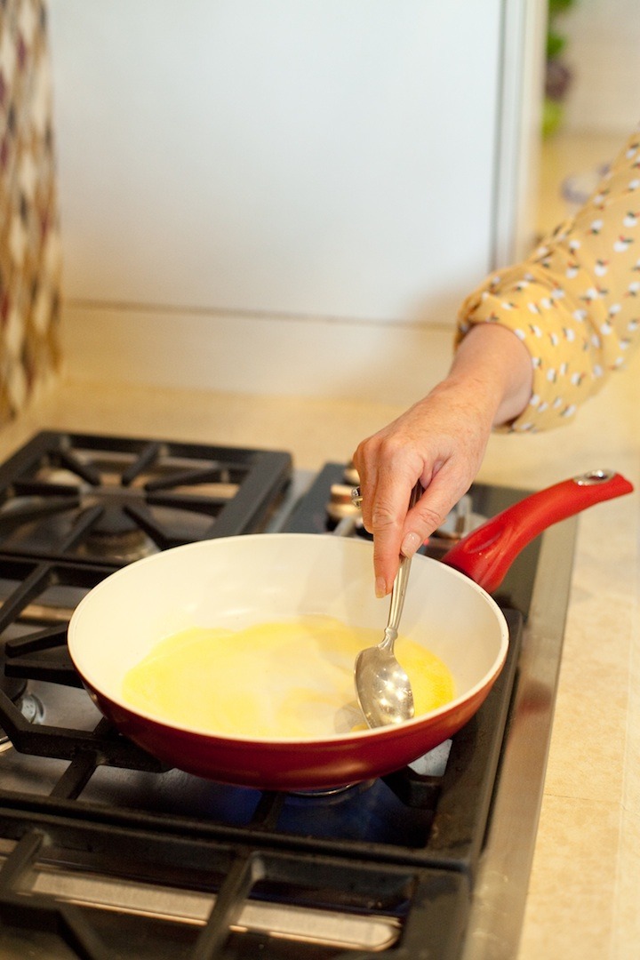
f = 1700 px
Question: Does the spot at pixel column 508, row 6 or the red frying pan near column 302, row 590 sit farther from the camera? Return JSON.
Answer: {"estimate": "spot at pixel column 508, row 6"}

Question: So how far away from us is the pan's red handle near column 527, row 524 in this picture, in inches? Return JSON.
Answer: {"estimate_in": 39.7}

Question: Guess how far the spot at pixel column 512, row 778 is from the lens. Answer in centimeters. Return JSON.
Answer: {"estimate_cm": 91.5}

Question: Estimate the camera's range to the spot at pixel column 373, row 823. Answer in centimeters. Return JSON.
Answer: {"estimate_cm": 89.0}

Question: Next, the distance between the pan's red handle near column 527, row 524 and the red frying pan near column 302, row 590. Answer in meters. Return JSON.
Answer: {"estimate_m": 0.143}

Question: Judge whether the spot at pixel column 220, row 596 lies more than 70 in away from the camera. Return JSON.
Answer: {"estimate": false}

